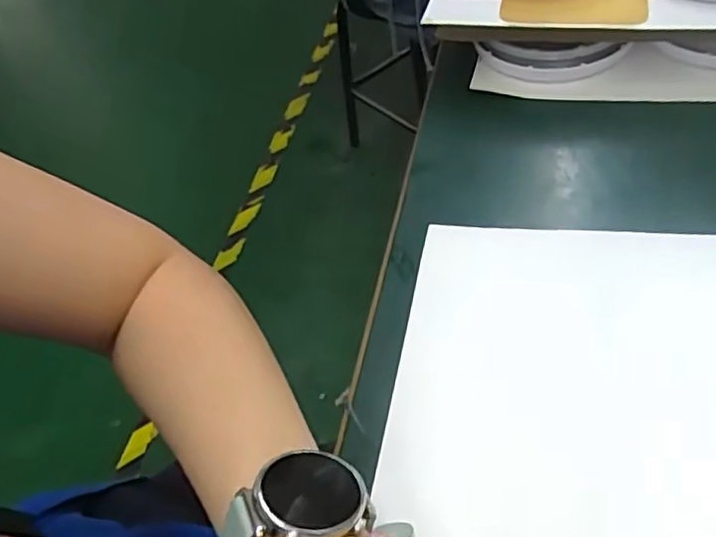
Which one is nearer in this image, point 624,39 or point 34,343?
point 624,39

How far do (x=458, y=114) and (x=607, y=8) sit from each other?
12.9 cm

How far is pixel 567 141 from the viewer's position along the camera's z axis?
1.410 ft

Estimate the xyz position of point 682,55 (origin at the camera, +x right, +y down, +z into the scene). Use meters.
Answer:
(0.242, -0.160, 0.427)

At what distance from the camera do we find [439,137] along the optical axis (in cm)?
44.9

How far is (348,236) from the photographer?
1468 mm

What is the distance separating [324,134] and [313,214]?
324 millimetres

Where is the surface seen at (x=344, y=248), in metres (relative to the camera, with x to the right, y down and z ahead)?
(-0.022, -0.047, 1.456)

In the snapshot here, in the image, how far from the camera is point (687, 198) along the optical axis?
0.363 metres

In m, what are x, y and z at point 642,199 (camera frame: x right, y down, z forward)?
(0.183, -0.045, 0.376)

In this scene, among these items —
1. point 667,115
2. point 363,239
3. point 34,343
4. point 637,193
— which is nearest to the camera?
point 637,193

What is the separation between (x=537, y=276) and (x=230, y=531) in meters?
0.251

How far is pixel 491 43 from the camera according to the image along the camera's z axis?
47.0cm

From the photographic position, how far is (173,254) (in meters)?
0.336

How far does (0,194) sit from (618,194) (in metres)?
0.327

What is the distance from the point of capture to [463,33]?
1.552 feet

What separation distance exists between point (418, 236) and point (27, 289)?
0.203 metres

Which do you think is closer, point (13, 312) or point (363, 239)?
point (13, 312)

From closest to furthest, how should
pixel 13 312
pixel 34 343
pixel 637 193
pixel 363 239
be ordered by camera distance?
pixel 13 312 < pixel 637 193 < pixel 34 343 < pixel 363 239

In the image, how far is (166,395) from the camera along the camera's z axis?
30.1cm

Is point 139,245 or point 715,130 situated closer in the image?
point 139,245

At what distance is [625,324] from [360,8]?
1.014m

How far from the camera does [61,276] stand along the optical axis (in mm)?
306
